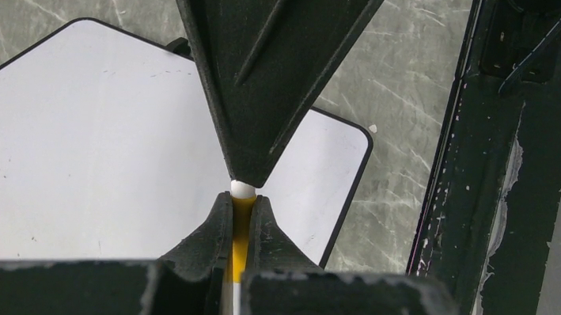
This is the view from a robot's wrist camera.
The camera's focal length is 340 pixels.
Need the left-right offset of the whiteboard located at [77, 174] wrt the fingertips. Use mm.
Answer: I'd say 167mm left.
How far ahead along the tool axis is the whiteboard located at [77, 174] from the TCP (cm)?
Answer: The whiteboard located at [77, 174]: 10.8cm.
